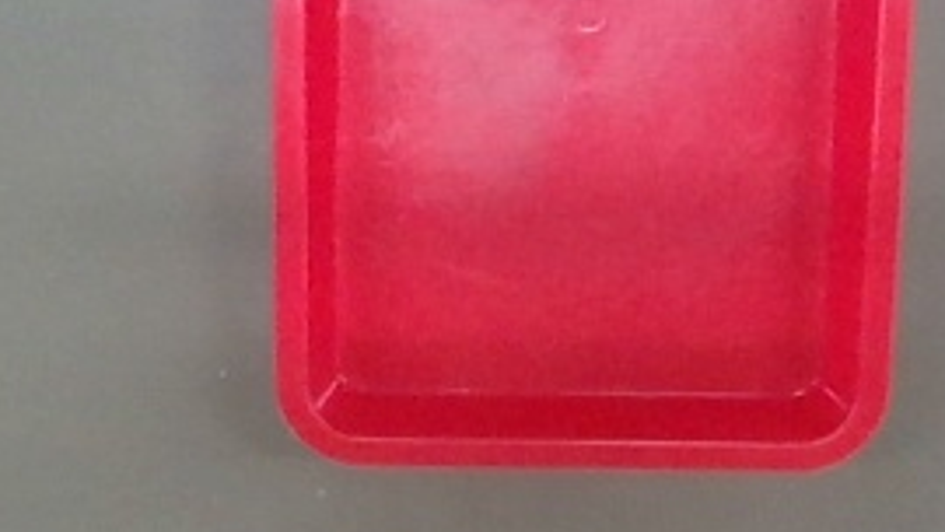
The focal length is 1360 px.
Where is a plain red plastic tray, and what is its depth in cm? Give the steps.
Position in the image: (859, 61)
Endpoints: (273, 67), (906, 76)
Apparent span = √((906 - 273)² + (76 - 67)²) = 633 px
True span ≈ 26.5 cm
Distance from the camera = focal length · true span / apparent span = 1360 · 26.5 / 633 = 56.9 cm
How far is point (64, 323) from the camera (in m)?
0.611
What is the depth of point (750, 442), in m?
0.578
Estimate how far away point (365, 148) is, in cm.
59.8
